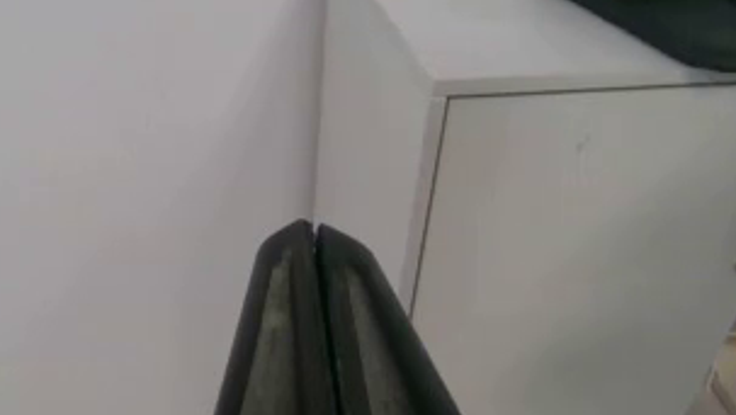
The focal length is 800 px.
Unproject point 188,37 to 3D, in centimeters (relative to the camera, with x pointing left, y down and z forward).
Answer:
(13.8, -12.9, 60.4)

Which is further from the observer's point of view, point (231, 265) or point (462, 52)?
point (231, 265)

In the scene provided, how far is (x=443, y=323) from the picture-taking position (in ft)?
1.608

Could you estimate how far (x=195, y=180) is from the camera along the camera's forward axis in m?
0.672

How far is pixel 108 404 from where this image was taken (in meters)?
0.789

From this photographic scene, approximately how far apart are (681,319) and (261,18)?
0.361m

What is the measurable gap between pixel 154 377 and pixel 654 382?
469 millimetres

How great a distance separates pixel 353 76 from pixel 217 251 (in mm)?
247

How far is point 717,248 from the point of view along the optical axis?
50.5 centimetres

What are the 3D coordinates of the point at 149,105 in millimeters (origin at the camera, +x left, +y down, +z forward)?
(175, -81, 624)

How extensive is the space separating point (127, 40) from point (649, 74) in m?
0.365

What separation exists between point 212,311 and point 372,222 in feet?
0.983

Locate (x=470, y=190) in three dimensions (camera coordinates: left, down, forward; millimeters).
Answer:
(-53, -8, 440)

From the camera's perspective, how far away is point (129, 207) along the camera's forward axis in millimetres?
670

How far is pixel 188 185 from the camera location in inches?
26.49

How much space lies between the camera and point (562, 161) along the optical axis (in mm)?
442

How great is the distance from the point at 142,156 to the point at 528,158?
34.4 centimetres

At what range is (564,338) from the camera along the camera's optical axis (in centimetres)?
52.2

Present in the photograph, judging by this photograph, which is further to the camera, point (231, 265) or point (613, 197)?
point (231, 265)

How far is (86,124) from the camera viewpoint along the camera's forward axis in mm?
620
